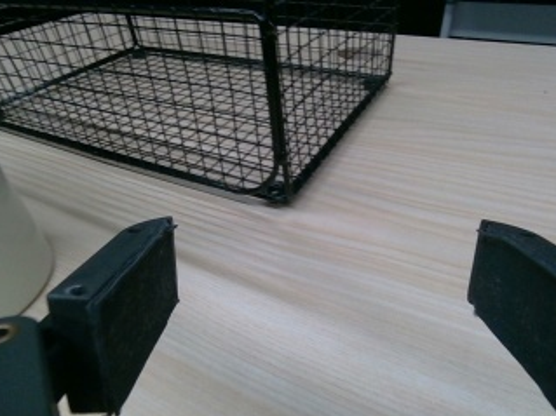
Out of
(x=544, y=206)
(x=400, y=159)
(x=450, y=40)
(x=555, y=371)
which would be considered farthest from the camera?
(x=450, y=40)

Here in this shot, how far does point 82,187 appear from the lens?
256 mm

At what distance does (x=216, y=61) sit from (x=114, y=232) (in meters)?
0.267

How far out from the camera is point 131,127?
31.9cm

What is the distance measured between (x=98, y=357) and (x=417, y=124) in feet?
0.909

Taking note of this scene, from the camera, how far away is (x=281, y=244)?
199 millimetres

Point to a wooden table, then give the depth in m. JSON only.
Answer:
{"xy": [476, 141], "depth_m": 0.262}

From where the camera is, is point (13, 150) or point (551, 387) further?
point (13, 150)

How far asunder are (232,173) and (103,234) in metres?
0.086

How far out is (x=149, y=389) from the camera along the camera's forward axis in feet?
0.474

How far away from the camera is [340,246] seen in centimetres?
19.5

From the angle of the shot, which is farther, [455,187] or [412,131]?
[412,131]

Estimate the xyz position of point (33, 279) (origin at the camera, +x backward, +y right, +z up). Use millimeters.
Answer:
(-179, -115, -34)

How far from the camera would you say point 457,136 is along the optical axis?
0.269m

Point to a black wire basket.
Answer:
(180, 89)

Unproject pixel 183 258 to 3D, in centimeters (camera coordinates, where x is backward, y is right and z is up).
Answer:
(-19.7, -4.9, -2.6)

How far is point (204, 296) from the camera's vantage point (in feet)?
0.580

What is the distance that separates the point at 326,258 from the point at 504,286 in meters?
0.109

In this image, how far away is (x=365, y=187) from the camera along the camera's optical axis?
23.2 cm
